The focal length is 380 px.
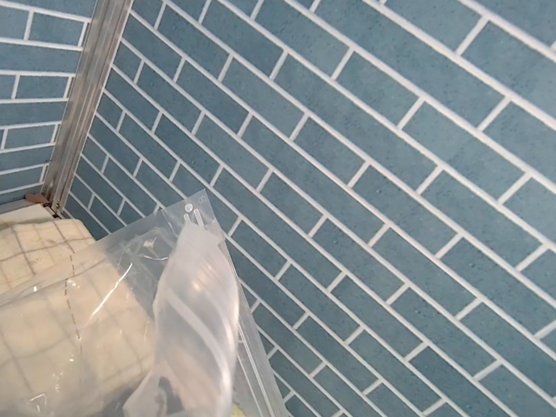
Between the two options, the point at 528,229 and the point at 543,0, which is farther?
the point at 528,229

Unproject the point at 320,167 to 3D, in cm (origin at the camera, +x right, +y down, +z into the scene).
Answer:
(4.8, -4.5, 48.8)

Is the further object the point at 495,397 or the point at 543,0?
the point at 495,397

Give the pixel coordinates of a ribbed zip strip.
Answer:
[199,303]

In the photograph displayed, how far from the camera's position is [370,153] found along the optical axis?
1.524 feet

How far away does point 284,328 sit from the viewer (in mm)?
568

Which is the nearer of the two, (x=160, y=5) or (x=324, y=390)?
(x=160, y=5)

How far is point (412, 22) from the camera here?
0.42m

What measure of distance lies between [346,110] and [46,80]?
0.42 metres

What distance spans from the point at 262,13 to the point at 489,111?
0.874 feet

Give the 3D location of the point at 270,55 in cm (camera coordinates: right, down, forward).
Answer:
(-1.4, -17.4, 47.4)

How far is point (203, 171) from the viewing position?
547 millimetres

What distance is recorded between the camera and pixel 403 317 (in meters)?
0.50

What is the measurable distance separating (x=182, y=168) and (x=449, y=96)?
348 mm

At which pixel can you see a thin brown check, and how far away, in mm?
(1, 261), 438 mm

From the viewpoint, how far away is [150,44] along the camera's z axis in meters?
0.52

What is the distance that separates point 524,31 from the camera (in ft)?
1.29

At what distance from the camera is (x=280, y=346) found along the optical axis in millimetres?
577

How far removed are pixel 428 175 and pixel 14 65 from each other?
0.52 metres
